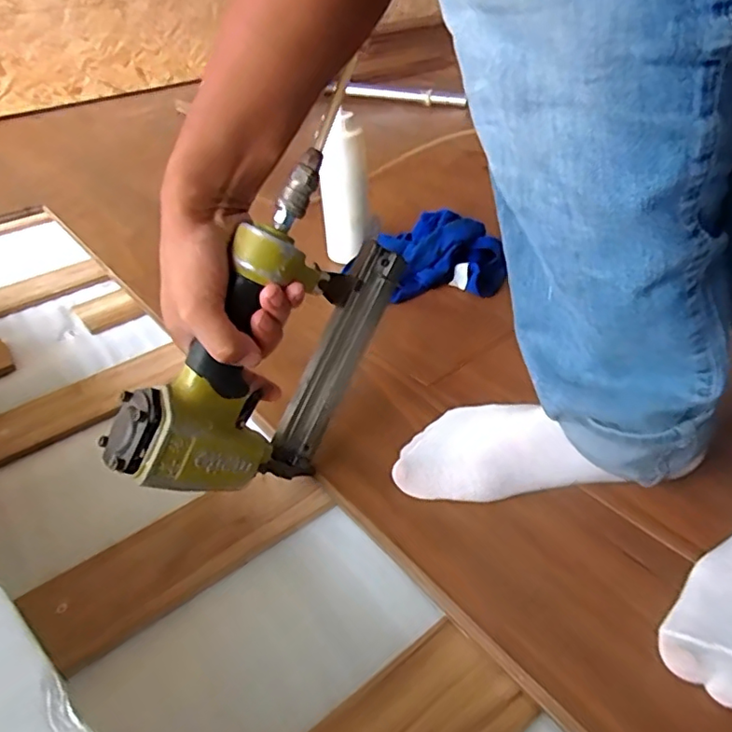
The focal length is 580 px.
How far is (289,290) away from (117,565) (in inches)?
10.30

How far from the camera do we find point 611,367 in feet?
1.263

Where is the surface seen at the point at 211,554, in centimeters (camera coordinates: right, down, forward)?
(-12.4, 15.1, 46.3)

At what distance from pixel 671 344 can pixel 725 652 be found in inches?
7.21

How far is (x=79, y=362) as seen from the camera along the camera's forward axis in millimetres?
695

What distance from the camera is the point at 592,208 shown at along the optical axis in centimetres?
29.1

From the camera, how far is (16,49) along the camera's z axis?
147.1 centimetres

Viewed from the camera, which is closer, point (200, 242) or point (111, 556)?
point (200, 242)

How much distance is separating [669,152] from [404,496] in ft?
1.024

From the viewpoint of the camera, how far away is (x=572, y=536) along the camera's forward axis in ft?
1.420

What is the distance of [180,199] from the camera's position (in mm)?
383

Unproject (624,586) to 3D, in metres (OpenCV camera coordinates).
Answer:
(0.180, 0.153, 0.400)

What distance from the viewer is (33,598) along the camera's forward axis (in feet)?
1.423

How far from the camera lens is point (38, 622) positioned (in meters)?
0.418

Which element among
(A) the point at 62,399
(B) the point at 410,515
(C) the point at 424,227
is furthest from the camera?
(C) the point at 424,227

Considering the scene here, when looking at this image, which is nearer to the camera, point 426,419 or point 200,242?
point 200,242

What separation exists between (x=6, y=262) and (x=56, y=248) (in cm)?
8.4

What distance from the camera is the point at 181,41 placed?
172.1 cm

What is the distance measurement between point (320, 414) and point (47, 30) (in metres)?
1.575

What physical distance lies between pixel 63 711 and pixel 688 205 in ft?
1.193

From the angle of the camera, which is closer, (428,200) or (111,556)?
(111,556)

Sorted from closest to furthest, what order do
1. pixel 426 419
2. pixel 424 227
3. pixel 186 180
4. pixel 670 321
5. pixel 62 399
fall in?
pixel 670 321 < pixel 186 180 < pixel 426 419 < pixel 62 399 < pixel 424 227

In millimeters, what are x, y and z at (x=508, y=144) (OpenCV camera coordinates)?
(75, -116, 301)
